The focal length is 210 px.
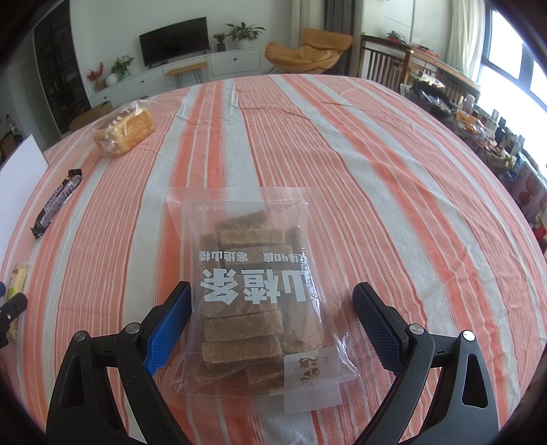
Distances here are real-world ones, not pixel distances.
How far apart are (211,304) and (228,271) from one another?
19 mm

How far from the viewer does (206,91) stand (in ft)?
1.165

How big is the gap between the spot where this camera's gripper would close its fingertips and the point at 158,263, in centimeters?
7.9

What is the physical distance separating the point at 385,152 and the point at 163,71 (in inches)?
110.04

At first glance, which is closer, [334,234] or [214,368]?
[214,368]

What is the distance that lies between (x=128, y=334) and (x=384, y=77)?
2.216m

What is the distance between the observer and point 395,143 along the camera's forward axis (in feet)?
0.719

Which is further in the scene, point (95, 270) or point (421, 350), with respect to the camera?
point (95, 270)

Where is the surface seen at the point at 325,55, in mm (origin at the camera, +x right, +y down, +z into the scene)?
(472, -1446, 1313)

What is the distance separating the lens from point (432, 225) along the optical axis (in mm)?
142

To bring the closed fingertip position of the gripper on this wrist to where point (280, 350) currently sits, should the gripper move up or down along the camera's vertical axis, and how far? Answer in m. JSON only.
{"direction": "down", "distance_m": 0.019}

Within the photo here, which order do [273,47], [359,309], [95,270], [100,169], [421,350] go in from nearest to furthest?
[421,350], [359,309], [95,270], [100,169], [273,47]

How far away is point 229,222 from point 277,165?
83 mm

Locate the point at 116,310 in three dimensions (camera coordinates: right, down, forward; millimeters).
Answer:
(-105, 57, 106)

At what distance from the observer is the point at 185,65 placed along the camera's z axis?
5.982ft

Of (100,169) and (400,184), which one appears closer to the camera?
(400,184)

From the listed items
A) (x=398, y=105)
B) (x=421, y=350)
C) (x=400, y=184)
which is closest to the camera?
(x=421, y=350)

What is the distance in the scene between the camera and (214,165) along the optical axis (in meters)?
0.192

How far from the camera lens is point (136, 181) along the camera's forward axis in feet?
0.605

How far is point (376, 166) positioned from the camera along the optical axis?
0.187m

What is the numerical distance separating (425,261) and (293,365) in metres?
0.117

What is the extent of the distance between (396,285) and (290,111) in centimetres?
25.7

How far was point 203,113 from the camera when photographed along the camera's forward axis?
0.278m

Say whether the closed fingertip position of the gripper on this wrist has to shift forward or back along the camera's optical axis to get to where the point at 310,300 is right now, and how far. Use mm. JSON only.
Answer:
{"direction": "back", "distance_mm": 27}

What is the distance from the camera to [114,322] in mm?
101

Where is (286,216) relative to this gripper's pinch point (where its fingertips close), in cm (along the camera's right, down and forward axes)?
(1.0, -4.3, 2.0)

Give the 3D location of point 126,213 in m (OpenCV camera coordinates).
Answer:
(-0.130, -0.011, 0.158)
